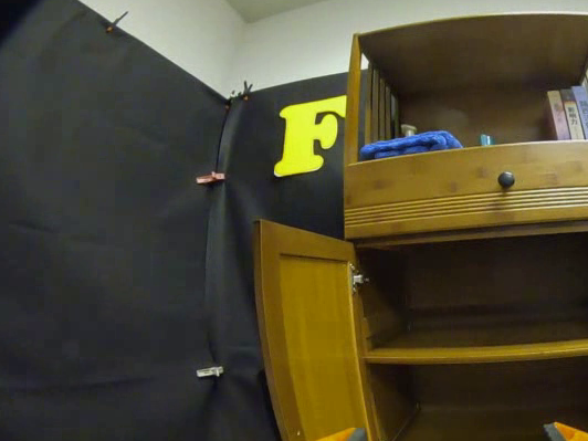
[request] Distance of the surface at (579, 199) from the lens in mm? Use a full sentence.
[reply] Seen from the camera, the surface at (579, 199) lies at a depth of 395 millimeters.
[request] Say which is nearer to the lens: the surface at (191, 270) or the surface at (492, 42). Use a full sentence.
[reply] Between the surface at (191, 270) and the surface at (492, 42), the one closer to the camera is the surface at (492, 42).
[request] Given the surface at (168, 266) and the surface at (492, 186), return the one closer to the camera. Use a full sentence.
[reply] Between the surface at (168, 266) and the surface at (492, 186), the lens is nearest to the surface at (492, 186).
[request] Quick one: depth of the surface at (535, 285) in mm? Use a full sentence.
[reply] From the lens, the surface at (535, 285) is about 694 millimeters away.
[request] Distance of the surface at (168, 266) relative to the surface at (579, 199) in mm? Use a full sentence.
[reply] Taking depth into account, the surface at (579, 199) and the surface at (168, 266) are 1083 millimeters apart.
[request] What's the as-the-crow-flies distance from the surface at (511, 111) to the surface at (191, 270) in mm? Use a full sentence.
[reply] distance from the surface at (511, 111) to the surface at (191, 270) is roughly 1126 millimeters
